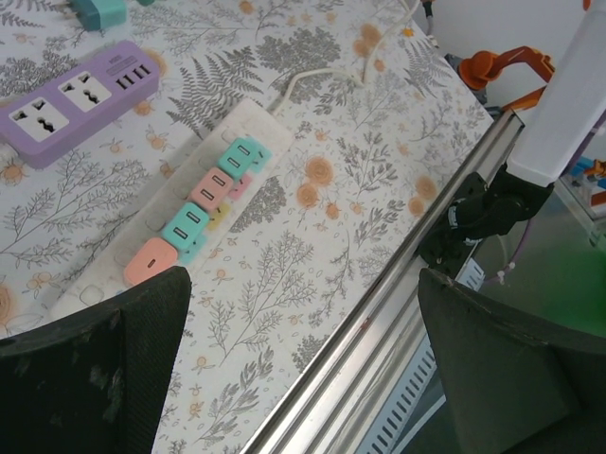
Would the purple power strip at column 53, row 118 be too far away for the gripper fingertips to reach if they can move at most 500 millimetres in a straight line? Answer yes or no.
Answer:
no
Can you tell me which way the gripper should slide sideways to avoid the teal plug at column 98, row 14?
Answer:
right
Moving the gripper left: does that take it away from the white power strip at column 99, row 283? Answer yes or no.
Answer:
no
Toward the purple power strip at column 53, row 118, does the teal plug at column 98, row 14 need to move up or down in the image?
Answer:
down
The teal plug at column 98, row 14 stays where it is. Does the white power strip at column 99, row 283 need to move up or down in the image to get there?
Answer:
up
